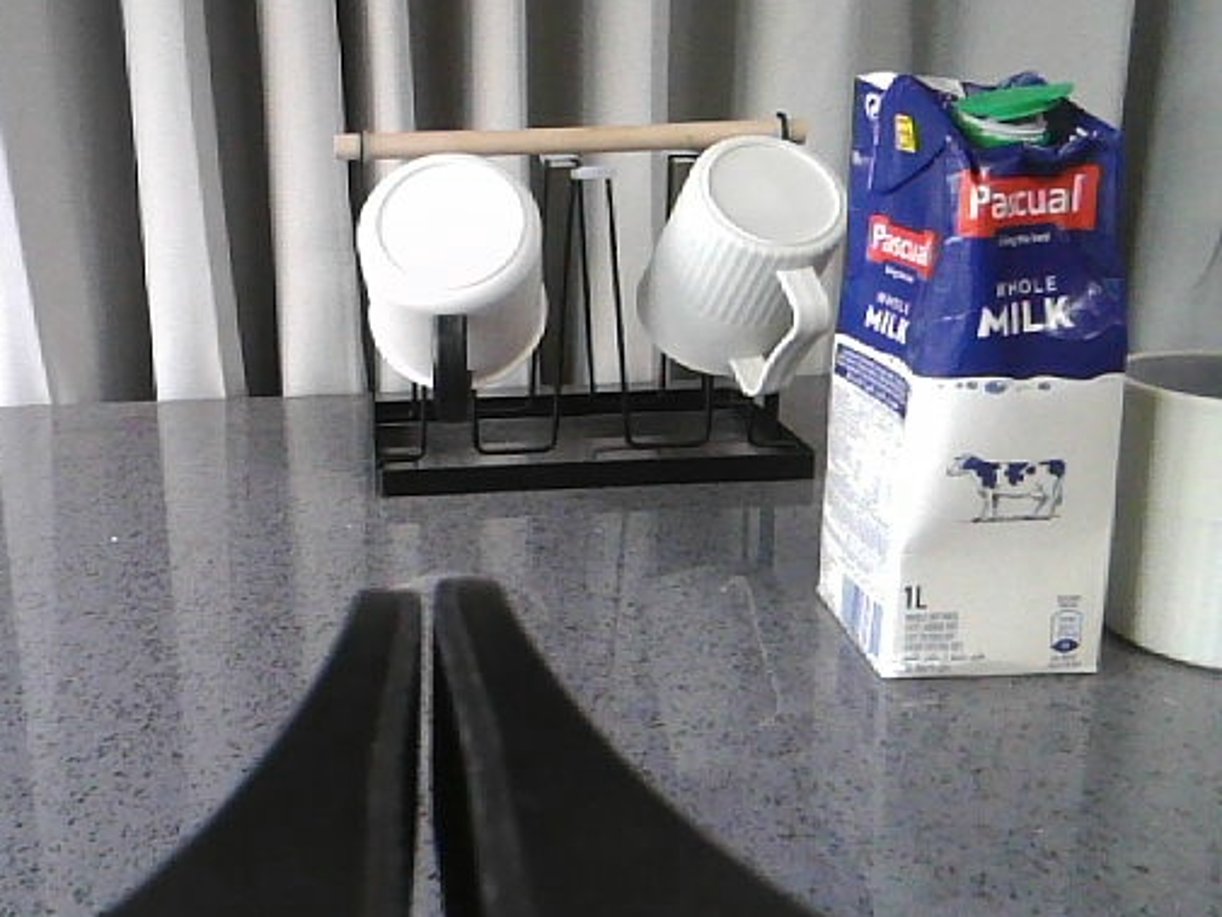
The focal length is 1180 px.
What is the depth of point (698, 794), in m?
0.350
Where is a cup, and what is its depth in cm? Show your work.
Position in the image: (729, 298)
Opposite edges: (704, 372), (804, 149)
Span in pixels = sqrt((804 - 704)^2 + (372 - 149)^2) = 244 px
Real span ≈ 11.8 cm
Depth = focal length * real span / span in pixels = 1180 * 11.8 / 244 = 57.1 cm
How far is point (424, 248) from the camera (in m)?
0.542
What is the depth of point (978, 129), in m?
0.372
